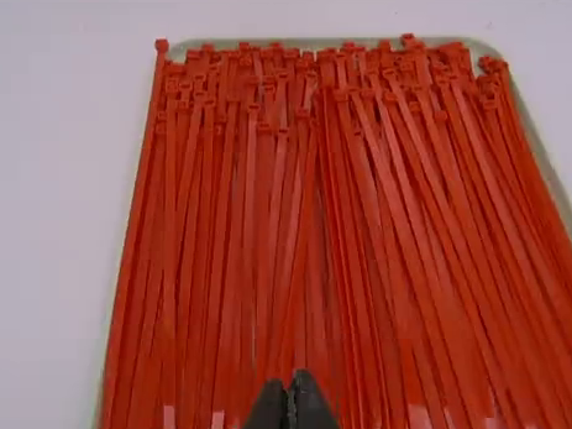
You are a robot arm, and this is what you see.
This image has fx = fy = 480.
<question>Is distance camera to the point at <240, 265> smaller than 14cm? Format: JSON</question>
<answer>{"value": false}</answer>
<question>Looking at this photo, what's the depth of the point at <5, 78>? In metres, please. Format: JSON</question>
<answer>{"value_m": 0.360}</answer>
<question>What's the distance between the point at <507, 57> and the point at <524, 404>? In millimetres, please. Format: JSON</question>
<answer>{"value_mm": 280}</answer>
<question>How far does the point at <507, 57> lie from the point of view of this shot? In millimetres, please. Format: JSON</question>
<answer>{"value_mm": 386}</answer>
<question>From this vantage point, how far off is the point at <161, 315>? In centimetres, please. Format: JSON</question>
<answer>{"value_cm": 24.2}</answer>
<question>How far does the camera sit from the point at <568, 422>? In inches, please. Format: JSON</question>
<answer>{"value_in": 8.4}</answer>
